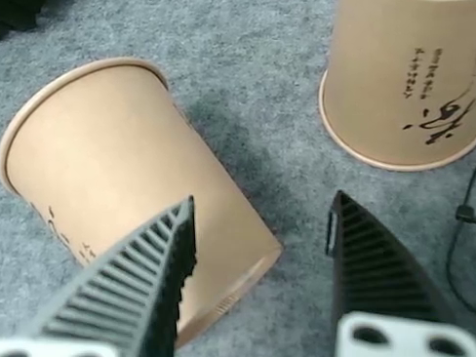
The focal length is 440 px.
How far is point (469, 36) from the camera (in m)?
0.143
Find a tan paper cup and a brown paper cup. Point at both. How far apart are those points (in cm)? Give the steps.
Tan paper cup: at (421, 47), depth ≈ 14.8 cm
Brown paper cup: at (100, 150), depth ≈ 15.7 cm
Offset in the image plane ≈ 11.6 cm
Depth offset = 15.7 − 14.8 = 0.9 cm
Distance = √(offset in the image plane² + depth offset²) = √(11.6² + 0.9²) = 11.6 cm
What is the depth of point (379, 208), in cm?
19.8
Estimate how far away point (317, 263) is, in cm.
18.9
